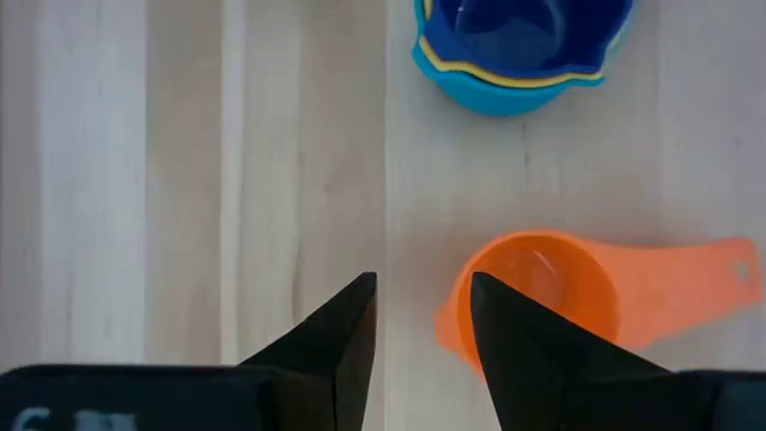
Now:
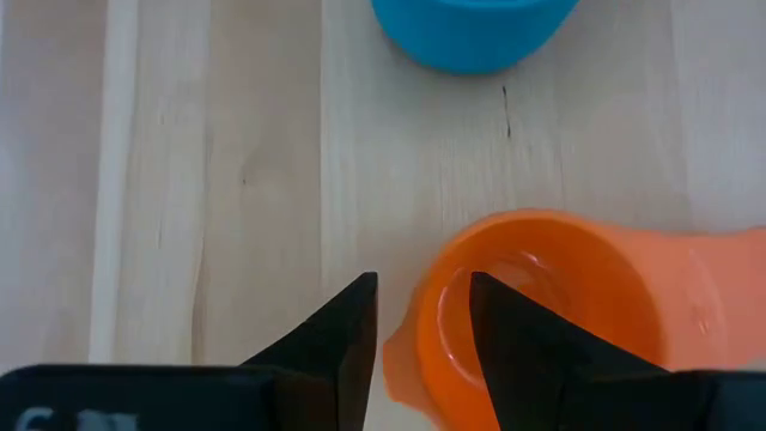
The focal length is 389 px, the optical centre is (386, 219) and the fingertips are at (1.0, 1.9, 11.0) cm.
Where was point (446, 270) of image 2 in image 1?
[475, 267]
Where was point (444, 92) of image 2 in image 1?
[478, 129]
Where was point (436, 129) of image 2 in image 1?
[471, 158]
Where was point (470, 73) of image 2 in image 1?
[499, 116]
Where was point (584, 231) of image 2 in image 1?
[574, 246]
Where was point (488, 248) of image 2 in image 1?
[507, 250]
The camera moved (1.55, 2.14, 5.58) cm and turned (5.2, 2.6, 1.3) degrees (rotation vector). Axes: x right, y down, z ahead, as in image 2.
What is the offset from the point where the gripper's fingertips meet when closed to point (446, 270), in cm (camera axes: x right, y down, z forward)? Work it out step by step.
Same point in image 1: (475, 267)
Lens distortion: small
Without the rotation = (475, 267) rotated by (-5.2, -2.6, -1.3) degrees = (459, 301)
Disparity in y = 301 - 270 = 31 px
Pixels from centre = 301 - 219 = 82 px
Depth = (focal length · move down - pixels from centre · move ahead) / disparity = (389 · 2.14 - 82 · 5.58) / 31 = (832.46 - 457.56) / 31 = 374.9 / 31 = 12.1 cm
Right of the camera = (x - centre x) · depth / focal length = (446 - 386) · 12.1 / 389 = 1.9 cm
Down from the camera = (y - centre y) · depth / focal length = (270 - 219) · 12.1 / 389 = 1.6 cm
Offset = (right, down, depth) - fingertips = (1.9, 1.6, 12.1) - (1.0, 1.9, 11.0) = (0.9, -0.3, 1.1) cm
Between the fingers? maybe
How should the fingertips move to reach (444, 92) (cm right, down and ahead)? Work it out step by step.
Same point in image 1: (478, 129)
Lens distortion: small
Without the rotation = (478, 129) rotated by (-5.2, -2.6, -1.3) degrees = (457, 164)
Disparity in y = 164 - 92 = 72 px
Pixels from centre = 164 - 219 = -55 px
Depth = (focal length · move down - pixels from centre · move ahead) / disparity = (389 · 2.14 - (-55) · 5.58) / 72 = (832.46 - (-306.9)) / 72 = 1139.36 / 72 = 15.8 cm
Right of the camera = (x - centre x) · depth / focal length = (444 - 386) · 15.8 / 389 = 2.4 cm
Down from the camera = (y - centre y) · depth / focal length = (92 - 219) · 15.8 / 389 = -5.2 cm
Offset = (right, down, depth) - fingertips = (2.4, -5.2, 15.8) - (1.0, 1.9, 11.0) = (1.4, -7.1, 4.8) cm
Between the fingers? no
